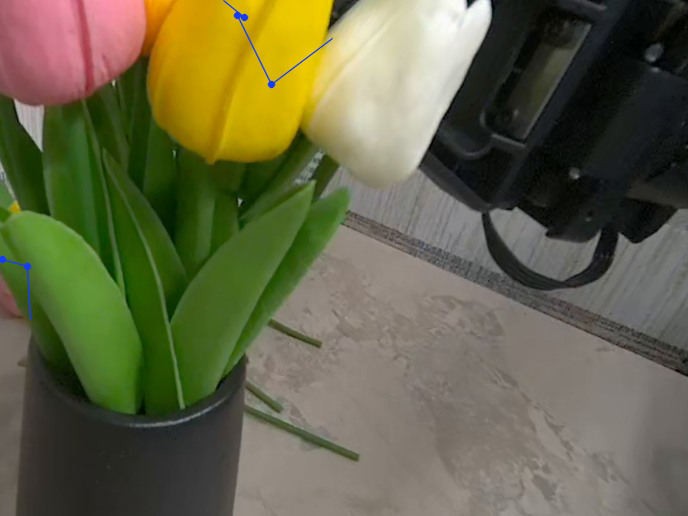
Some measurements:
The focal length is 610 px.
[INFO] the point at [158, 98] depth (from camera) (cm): 12.7
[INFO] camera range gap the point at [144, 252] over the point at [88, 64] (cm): 3.7
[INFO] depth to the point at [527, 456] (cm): 52.1
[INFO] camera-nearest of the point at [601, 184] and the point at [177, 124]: point at [177, 124]
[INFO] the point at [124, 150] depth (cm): 14.6
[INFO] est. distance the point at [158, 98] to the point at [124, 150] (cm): 2.5
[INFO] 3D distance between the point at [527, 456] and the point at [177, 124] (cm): 46.2
